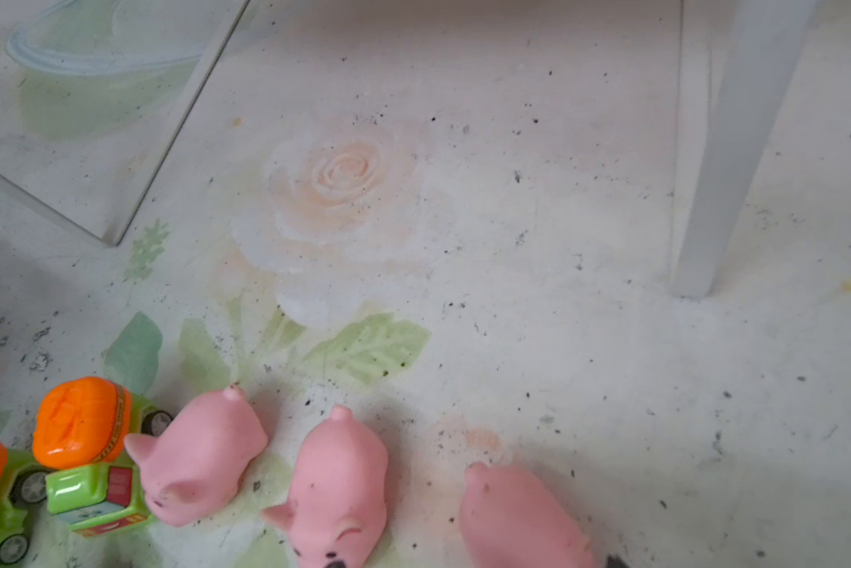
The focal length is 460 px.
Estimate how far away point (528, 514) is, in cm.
12.8
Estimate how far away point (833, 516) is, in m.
0.13
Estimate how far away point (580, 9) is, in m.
0.24
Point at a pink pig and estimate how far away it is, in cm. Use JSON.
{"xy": [329, 515], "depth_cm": 14.0}
